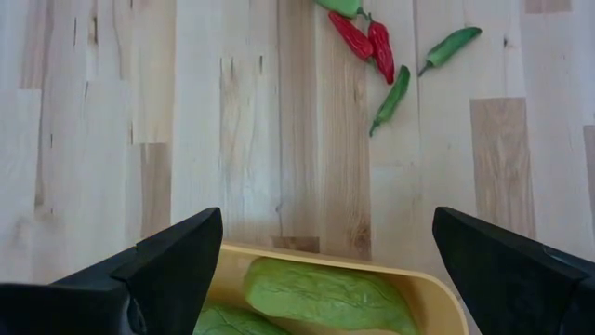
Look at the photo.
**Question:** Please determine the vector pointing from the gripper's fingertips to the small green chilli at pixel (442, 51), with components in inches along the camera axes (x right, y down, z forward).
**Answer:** (4.3, -4.7, 5.6)

